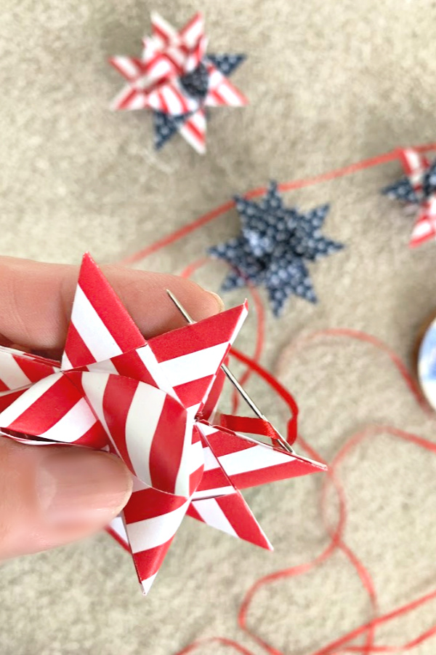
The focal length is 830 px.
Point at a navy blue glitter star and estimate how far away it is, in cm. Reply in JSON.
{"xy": [276, 247], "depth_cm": 27.4}
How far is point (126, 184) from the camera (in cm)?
28.6
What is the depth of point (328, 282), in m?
0.297
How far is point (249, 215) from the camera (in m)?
0.276
